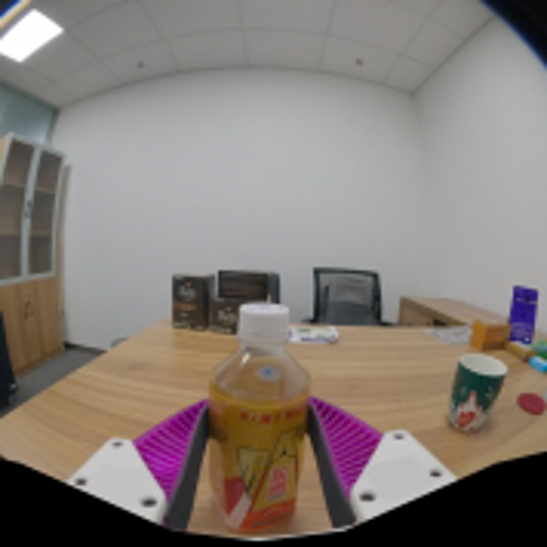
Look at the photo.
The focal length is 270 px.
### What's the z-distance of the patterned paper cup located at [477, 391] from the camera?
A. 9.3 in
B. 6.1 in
A

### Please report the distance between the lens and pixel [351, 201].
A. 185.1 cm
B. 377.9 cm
A

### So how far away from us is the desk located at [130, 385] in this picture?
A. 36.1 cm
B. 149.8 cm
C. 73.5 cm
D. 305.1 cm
A

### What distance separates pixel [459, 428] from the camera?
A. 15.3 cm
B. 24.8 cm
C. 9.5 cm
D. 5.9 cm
B

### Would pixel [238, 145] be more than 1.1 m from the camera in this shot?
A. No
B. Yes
B

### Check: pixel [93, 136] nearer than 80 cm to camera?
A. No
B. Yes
A

